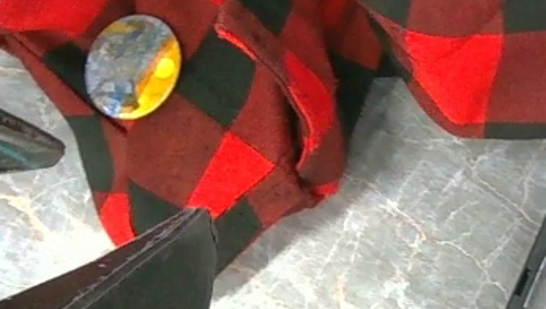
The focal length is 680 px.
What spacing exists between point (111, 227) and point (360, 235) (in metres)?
0.10

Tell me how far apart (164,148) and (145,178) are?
0.55 inches

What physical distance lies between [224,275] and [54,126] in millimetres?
108

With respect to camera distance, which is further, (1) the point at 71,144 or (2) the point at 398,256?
(1) the point at 71,144

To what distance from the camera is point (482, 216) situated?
0.29 metres

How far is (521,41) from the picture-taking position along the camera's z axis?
0.23 meters

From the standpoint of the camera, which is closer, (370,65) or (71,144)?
(370,65)

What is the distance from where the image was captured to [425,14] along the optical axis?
21.7cm

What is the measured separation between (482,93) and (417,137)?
0.06 m

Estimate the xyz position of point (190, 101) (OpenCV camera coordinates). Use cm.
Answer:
(-3.1, -2.1, 27.9)

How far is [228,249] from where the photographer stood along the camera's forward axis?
28.5 centimetres

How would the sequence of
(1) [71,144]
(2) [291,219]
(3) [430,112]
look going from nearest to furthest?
1. (3) [430,112]
2. (2) [291,219]
3. (1) [71,144]

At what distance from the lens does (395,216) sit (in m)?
0.30

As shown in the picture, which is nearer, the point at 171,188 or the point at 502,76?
the point at 502,76

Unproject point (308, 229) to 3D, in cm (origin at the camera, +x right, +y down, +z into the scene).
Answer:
(1.7, 3.3, 30.6)

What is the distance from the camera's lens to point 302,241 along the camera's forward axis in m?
0.31

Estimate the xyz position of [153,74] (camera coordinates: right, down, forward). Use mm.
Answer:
(-45, -32, 286)

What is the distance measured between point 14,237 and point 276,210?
0.14 m

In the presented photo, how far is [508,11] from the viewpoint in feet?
0.74

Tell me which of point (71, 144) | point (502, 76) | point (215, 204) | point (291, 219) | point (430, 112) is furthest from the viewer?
point (71, 144)

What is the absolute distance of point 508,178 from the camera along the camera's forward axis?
0.29 m

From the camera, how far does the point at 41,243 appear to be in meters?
0.34

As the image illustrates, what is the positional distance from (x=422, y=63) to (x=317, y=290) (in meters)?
0.12
